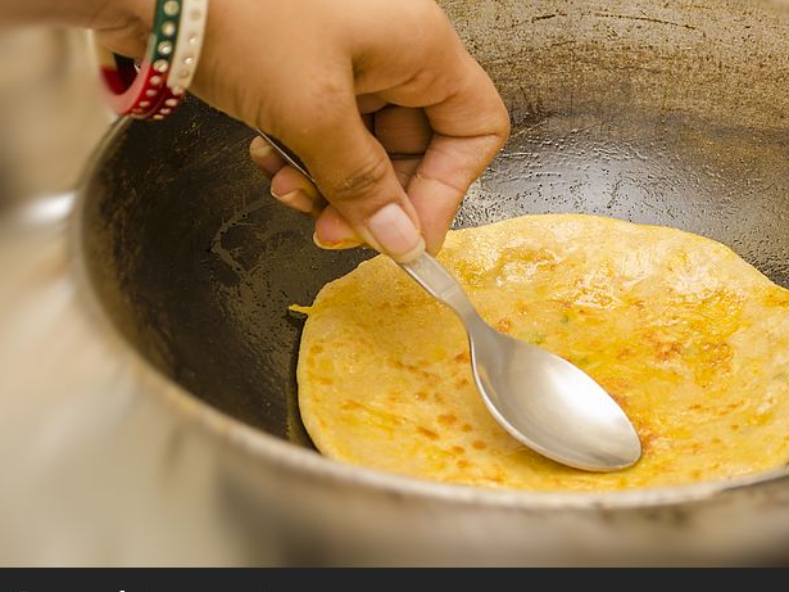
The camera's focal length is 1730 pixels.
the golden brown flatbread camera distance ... 56.7 centimetres.
